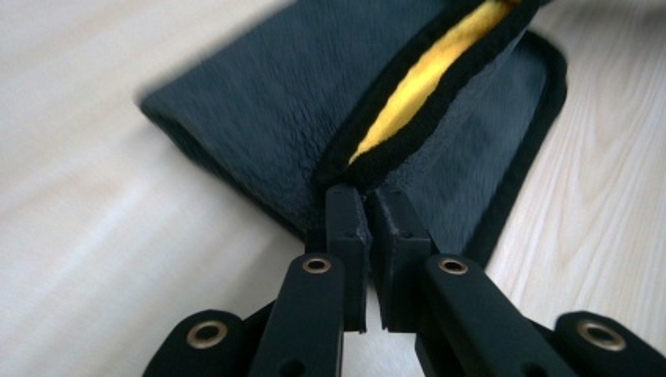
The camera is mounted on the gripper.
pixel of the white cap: no white cap in this image
the cloth @ (443, 88) observed depth: 13.1 cm
camera range to point (388, 30): 19.5 cm
point (536, 167) camera range: 17.6 cm
